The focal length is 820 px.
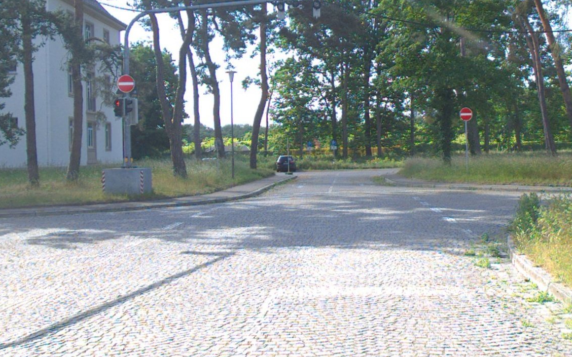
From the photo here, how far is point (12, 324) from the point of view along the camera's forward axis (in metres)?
8.50

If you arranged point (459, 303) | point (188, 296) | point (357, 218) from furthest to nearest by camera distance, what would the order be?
point (357, 218), point (188, 296), point (459, 303)

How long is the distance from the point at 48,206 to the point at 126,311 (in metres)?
19.1

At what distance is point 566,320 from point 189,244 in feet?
27.6

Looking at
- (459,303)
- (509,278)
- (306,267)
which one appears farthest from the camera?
(306,267)

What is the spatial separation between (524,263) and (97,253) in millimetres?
7236

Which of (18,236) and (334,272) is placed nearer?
(334,272)

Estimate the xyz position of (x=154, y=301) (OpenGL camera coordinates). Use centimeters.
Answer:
(-141, -127, -913)

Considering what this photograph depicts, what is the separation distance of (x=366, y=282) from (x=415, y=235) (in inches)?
206

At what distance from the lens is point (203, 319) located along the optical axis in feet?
25.6

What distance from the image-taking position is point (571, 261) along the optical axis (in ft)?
30.9

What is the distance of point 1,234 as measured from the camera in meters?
18.4

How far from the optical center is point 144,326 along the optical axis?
25.2ft

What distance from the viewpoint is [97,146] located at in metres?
63.3

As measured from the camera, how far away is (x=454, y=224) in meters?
16.7

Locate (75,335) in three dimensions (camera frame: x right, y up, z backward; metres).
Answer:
(-1.83, -1.32, -7.48)

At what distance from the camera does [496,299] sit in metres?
8.44

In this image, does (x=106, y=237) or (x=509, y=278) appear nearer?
(x=509, y=278)

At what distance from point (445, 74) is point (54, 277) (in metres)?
30.4

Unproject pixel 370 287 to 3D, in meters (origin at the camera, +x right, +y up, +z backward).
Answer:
(0.96, -1.18, -9.27)

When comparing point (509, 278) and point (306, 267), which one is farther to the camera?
point (306, 267)

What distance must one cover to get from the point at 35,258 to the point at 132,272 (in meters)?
3.32

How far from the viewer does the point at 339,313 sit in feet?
26.2
